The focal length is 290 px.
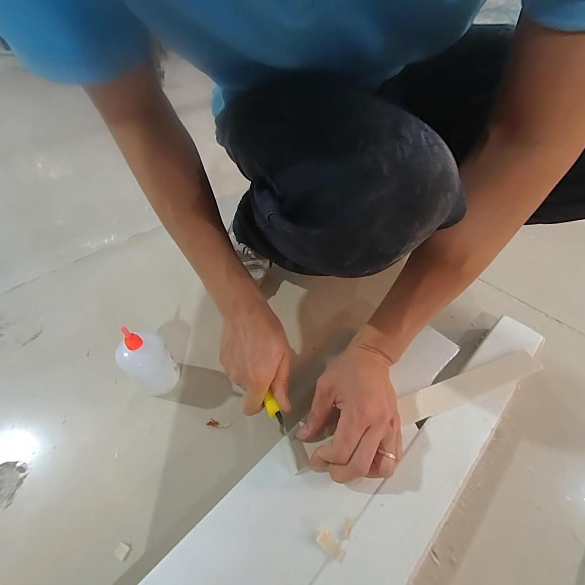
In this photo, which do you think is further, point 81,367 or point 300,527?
point 81,367

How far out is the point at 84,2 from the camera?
0.197 m

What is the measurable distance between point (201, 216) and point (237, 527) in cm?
31.9

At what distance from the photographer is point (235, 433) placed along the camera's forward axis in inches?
14.42

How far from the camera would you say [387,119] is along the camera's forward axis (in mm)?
178

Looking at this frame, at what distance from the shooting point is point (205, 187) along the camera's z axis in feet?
1.128

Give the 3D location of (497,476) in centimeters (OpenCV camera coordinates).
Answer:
(23.6, 21.3, 33.3)

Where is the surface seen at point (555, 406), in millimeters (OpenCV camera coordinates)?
(352, 152, 385)

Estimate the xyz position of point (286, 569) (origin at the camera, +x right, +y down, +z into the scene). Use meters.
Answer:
(-0.006, 0.243, 0.252)

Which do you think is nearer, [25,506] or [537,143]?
[537,143]

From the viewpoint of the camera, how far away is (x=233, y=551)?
0.863 ft

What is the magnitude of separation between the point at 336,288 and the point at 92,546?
1.481 ft

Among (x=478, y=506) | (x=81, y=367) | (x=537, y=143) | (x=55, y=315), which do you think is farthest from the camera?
(x=55, y=315)

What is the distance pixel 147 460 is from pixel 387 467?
27.5 cm

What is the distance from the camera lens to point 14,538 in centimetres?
29.8

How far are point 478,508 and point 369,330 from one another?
0.224 m

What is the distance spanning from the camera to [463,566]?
0.928ft

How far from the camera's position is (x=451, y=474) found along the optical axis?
30.1 cm

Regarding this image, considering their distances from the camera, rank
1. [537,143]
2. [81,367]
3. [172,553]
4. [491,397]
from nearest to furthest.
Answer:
[537,143], [172,553], [491,397], [81,367]

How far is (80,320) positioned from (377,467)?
0.494 m

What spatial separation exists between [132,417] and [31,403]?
146 millimetres

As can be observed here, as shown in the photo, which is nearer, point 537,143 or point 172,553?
point 537,143

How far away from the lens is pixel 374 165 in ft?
0.567
